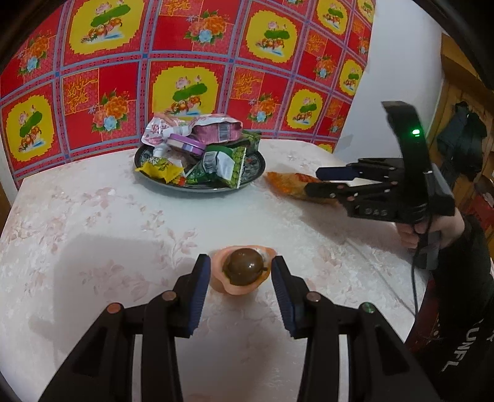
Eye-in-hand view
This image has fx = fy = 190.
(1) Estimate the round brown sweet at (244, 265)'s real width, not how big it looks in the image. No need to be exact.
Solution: 3 centimetres
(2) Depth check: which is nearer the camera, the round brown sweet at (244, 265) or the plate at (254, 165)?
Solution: the round brown sweet
